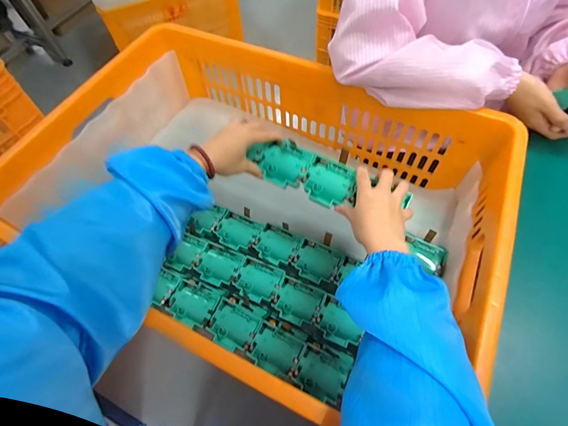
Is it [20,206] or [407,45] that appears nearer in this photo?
[407,45]

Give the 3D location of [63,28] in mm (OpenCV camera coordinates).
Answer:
(-1317, -1100, 1923)

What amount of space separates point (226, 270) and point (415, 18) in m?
0.475

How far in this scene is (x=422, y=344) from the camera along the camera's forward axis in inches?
10.11

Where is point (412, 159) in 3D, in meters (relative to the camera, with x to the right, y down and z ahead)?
(0.233, -0.098, 0.594)

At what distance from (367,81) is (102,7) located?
1.478m

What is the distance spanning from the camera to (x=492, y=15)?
0.503 metres

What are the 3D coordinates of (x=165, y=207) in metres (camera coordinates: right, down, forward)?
(-0.135, -0.006, 0.370)

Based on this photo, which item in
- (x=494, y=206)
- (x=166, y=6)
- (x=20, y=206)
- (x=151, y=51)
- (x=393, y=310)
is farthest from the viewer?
(x=166, y=6)

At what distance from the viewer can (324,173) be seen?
472mm

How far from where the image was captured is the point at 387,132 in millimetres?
572

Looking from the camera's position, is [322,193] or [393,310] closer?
[393,310]

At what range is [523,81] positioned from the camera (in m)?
0.452

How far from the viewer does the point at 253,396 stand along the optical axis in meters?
1.016

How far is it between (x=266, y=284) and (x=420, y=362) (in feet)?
1.032

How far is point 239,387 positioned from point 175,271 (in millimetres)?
634

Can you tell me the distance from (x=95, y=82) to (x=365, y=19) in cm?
44.0

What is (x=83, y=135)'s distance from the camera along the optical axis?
55.5 centimetres

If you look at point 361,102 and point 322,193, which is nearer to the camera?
point 322,193

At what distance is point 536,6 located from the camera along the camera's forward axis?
49.6 cm

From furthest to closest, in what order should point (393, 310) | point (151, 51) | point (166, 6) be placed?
point (166, 6) → point (151, 51) → point (393, 310)

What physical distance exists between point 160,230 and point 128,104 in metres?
0.368

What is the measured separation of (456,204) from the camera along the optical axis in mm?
582
